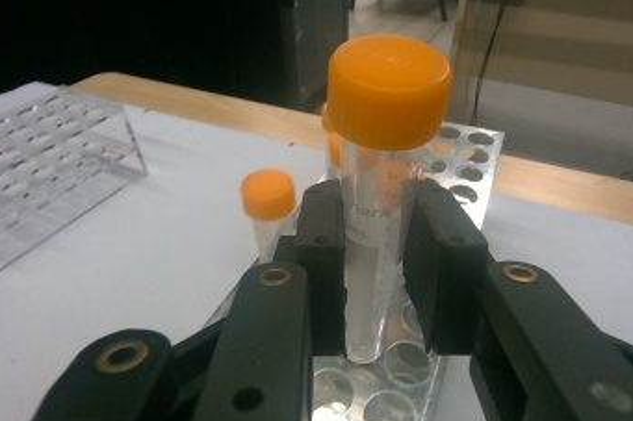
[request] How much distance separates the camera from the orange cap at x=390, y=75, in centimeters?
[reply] 5.8 cm
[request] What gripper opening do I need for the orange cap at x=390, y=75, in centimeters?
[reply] 1.8 cm
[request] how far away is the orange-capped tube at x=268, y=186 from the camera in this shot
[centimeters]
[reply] 15.7 cm
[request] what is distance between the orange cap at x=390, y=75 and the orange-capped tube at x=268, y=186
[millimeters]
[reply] 106 mm
